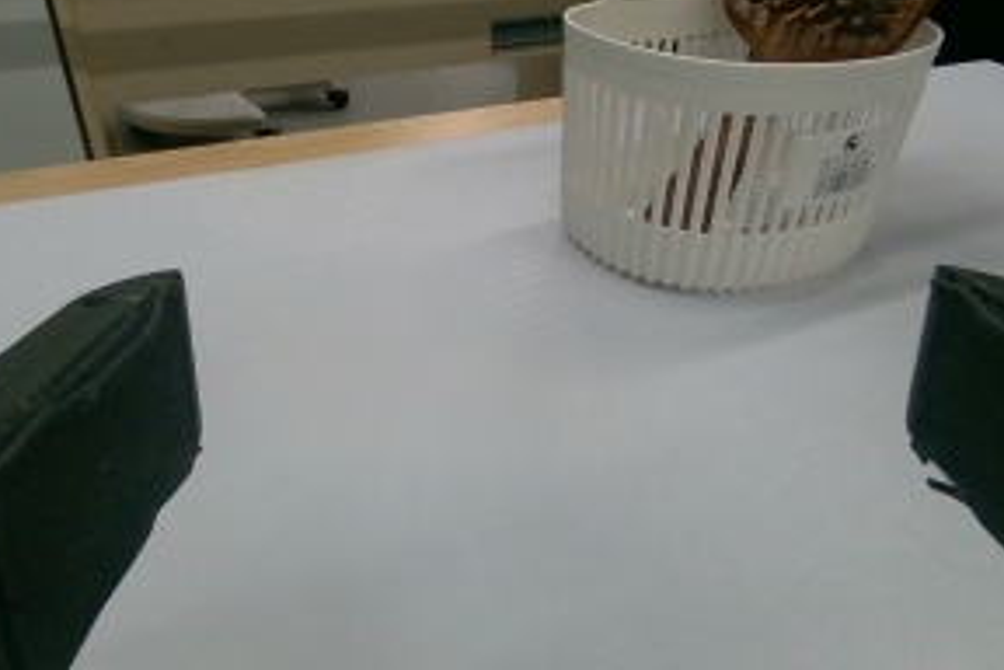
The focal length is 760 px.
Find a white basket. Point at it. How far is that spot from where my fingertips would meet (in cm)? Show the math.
Where the fingertips would meet: at (536, 301), depth ≈ 11.4 cm
White basket: at (678, 109), depth ≈ 28.1 cm
Forward = object depth − fingertip depth = 28.1 − 11.4 = 16.7 cm
Right of the fingertips ≈ 6.7 cm
Down from the fingertips ≈ -6.0 cm
Distance = √(forward² + right² + down²) = √(16.7² + 6.7² + (-6.0)²) = 19.0 cm
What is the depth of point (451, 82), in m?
2.161
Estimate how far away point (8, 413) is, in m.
0.063
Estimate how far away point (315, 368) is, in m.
0.275
